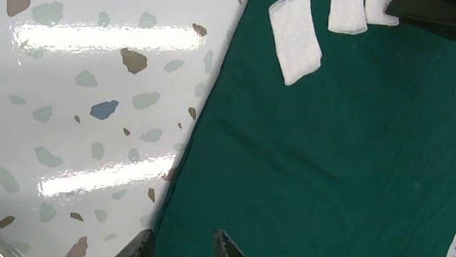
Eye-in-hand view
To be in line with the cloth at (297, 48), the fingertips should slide 9.2 cm right.
